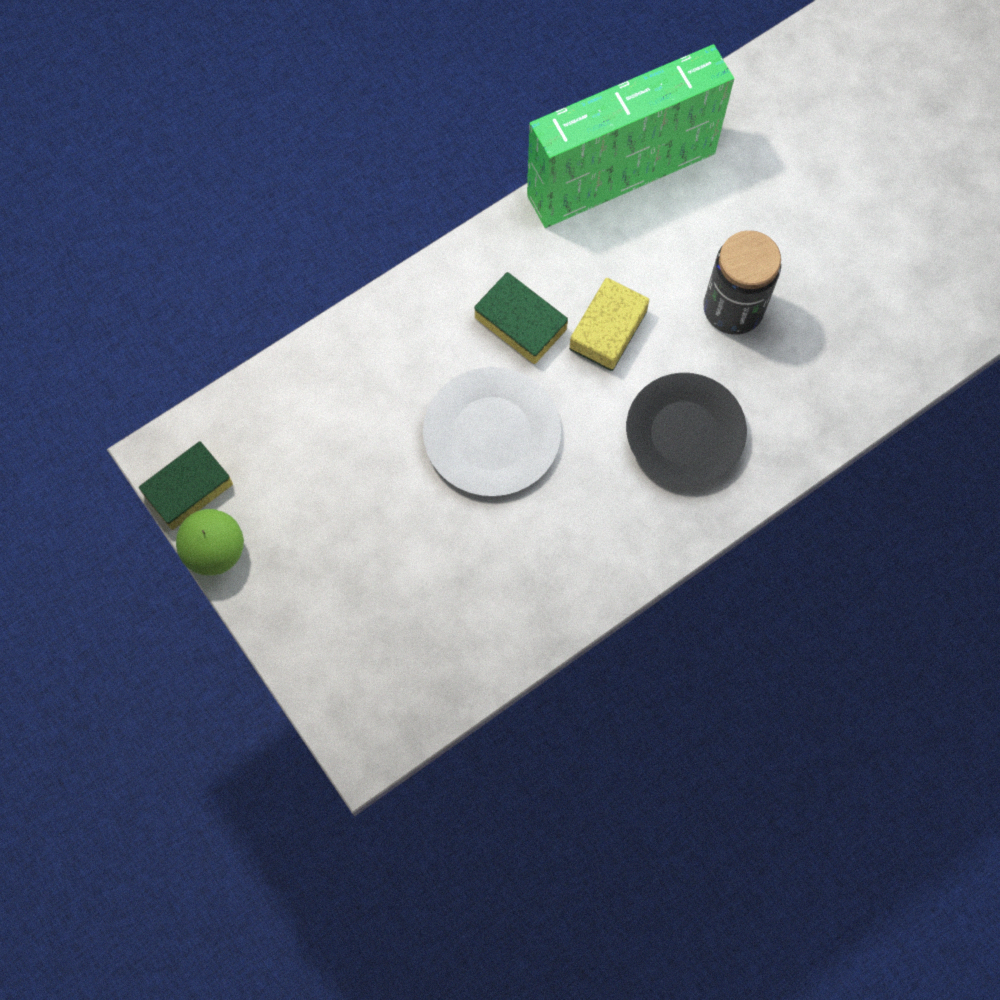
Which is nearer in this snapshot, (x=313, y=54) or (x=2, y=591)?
(x=2, y=591)

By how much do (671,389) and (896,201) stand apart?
0.427 metres

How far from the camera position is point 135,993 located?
8.526 feet

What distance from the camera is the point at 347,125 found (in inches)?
122.99

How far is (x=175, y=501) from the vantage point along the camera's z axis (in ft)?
6.329

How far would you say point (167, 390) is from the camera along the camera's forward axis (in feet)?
9.652

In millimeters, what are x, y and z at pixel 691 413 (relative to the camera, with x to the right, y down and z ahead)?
(250, -113, 1999)

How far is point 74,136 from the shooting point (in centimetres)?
311.5

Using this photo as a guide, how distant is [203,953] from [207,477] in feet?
3.481

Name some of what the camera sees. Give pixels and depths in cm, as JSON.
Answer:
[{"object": "box", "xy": [627, 136], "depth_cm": 195.6}, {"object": "plate", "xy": [492, 431], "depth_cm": 199.0}]

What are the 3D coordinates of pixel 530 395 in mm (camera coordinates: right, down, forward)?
(40, -136, 1998)

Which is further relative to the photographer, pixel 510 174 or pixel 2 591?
pixel 510 174

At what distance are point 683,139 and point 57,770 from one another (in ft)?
5.118

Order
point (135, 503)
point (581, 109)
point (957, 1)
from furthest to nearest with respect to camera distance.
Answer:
point (135, 503) → point (957, 1) → point (581, 109)

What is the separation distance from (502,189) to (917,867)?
4.957ft

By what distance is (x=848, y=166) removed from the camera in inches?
83.38

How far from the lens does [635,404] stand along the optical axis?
6.516 ft

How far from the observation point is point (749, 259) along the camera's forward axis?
190.8cm
